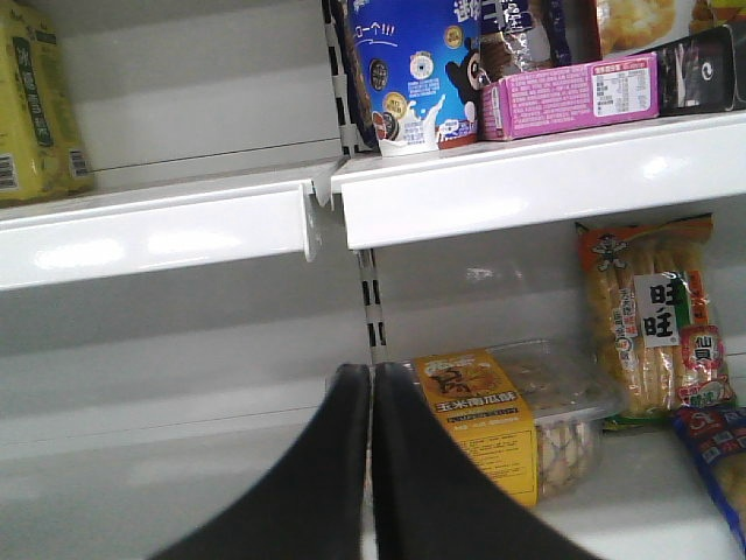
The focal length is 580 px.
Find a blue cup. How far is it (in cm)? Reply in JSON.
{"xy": [408, 70], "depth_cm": 36.1}
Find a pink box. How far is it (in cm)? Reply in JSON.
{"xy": [571, 95], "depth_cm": 32.4}
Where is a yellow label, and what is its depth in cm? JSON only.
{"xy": [501, 421], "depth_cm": 44.7}
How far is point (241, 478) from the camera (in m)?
0.573
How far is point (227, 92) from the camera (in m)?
0.600
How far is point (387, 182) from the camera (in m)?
0.241
